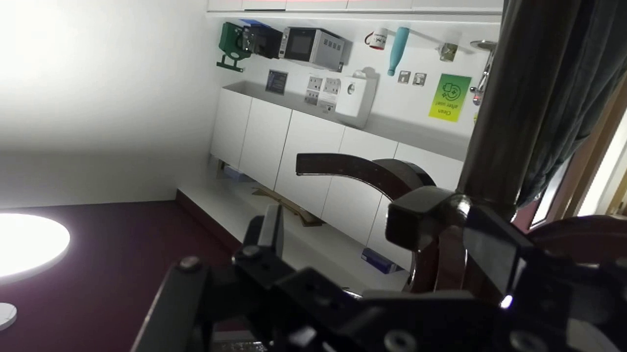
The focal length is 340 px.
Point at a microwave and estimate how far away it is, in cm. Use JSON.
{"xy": [312, 47], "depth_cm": 250.9}
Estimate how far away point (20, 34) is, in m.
2.455
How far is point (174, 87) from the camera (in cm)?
323.4
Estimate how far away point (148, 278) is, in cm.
225.8
